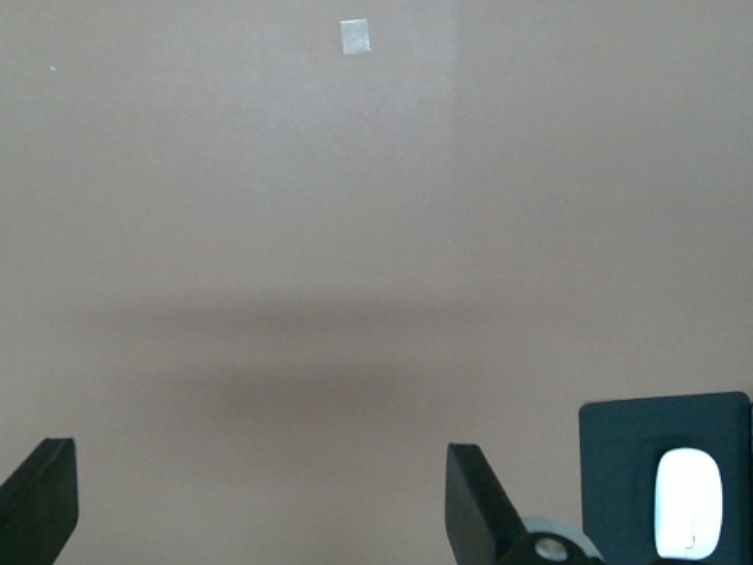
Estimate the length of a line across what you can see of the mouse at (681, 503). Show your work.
Real size ~ 6.0 cm
Endpoints: (655, 503), (721, 503)
Size in pixels = 721 - 655 = 66 px
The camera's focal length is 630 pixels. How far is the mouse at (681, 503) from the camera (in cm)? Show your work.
Distance from the camera = focal length * real size / size in pixels = 630 * 6.0 / 66 = 57.3 cm
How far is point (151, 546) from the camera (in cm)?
61.6
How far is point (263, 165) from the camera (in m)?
0.577
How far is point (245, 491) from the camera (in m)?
0.608
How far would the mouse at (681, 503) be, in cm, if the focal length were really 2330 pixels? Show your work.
Distance from the camera = focal length * real size / size in pixels = 2330 * 6.0 / 66 = 211.8 cm
